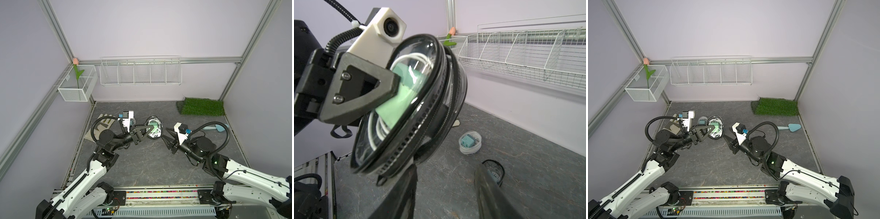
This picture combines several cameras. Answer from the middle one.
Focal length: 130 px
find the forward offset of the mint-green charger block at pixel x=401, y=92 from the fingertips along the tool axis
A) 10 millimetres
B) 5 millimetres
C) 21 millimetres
C) 21 millimetres

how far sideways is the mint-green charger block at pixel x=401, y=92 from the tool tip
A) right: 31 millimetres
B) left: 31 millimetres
B) left: 31 millimetres

